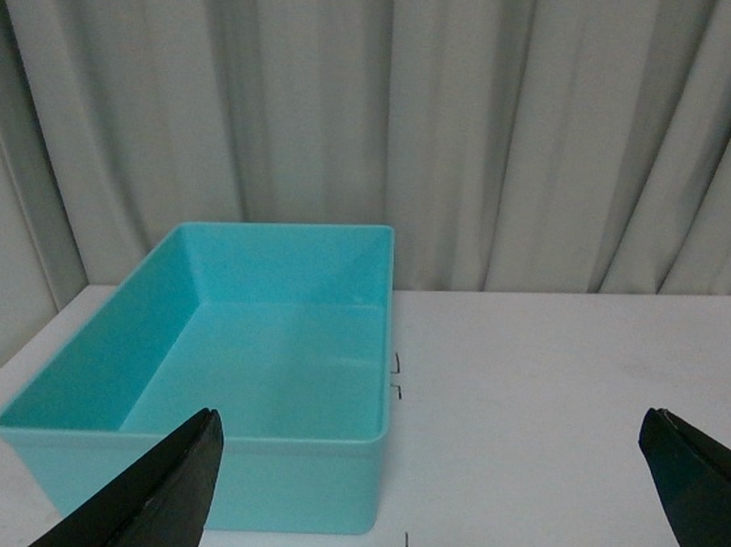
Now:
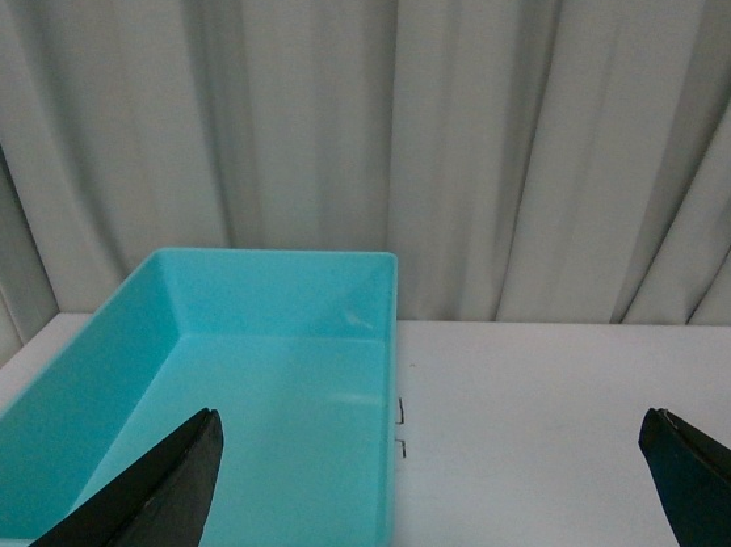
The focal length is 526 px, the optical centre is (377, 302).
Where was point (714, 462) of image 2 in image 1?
on the gripper
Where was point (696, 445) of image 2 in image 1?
on the gripper
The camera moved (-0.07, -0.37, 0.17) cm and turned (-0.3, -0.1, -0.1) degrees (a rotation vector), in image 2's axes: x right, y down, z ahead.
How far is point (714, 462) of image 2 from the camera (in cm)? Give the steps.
Match in image 1: it moves with the camera, so can't triangulate
Depth ≈ 8.2 cm
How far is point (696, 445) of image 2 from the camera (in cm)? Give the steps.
Match in image 1: it moves with the camera, so can't triangulate
Depth ≈ 8.7 cm
